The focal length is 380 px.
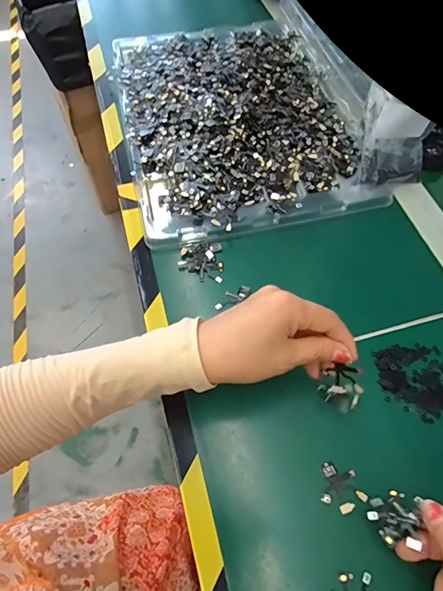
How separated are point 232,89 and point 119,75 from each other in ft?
0.551

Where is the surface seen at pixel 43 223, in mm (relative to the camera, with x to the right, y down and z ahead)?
(-705, -283, 1519)

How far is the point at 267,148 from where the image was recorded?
1.489 feet

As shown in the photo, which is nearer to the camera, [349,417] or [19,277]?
[349,417]

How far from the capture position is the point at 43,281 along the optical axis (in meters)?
1.355

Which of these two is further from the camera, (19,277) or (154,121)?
(19,277)

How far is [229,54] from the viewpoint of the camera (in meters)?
0.548

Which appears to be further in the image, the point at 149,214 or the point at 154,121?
the point at 154,121

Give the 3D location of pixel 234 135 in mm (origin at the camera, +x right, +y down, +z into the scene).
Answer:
(15, -193, 463)

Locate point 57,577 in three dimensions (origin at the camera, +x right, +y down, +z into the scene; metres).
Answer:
(-0.162, 0.277, 0.378)

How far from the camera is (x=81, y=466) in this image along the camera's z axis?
1.000 m

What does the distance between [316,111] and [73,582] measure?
59.3 centimetres

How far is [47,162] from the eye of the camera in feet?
5.783

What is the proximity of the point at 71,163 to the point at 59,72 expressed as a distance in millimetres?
756

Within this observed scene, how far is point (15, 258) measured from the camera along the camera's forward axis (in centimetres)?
142.4

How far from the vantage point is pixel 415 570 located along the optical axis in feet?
0.854

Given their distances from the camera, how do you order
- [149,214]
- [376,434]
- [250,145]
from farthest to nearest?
[250,145] → [149,214] → [376,434]

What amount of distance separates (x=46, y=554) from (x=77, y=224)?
4.172ft

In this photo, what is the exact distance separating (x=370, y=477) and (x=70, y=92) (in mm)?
1226

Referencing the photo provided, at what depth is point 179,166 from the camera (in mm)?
434

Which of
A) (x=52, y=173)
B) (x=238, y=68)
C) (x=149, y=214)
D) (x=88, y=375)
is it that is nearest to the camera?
(x=88, y=375)

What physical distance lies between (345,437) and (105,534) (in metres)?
0.300

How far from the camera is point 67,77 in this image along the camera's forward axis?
1.073 m
